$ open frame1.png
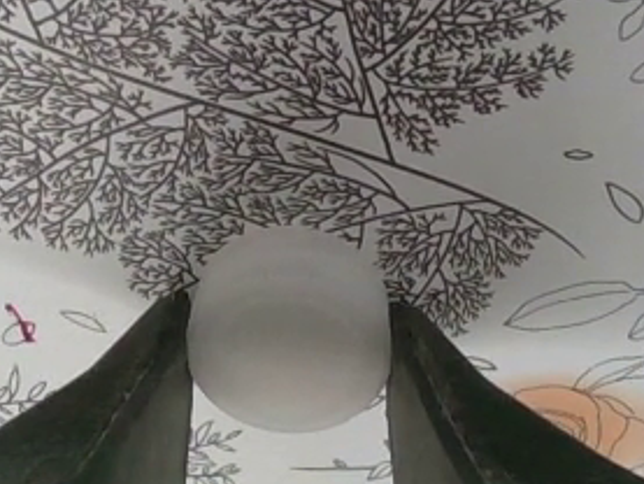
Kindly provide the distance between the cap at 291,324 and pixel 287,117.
1.2 inches
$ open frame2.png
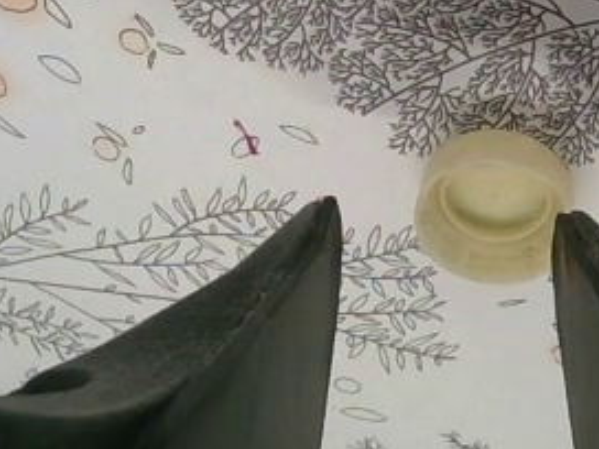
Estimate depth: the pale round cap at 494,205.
6.6 inches
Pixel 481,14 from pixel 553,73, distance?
0.7 inches
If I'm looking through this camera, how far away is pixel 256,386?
3.5 inches
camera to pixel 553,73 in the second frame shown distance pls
5.8 inches
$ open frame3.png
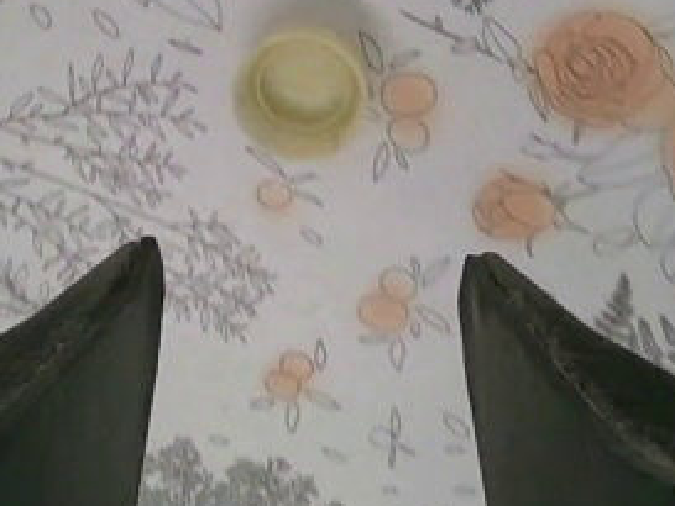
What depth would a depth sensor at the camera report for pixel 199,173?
9.4 inches
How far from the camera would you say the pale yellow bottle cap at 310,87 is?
8.7 inches
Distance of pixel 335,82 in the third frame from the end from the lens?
4.9 inches
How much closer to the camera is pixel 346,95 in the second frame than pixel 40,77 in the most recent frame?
2.6 inches
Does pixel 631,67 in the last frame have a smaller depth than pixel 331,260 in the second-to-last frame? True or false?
False
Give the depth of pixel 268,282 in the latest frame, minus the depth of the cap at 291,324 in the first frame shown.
4.7 inches
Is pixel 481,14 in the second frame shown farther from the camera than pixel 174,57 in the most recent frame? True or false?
False
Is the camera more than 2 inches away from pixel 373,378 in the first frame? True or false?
True
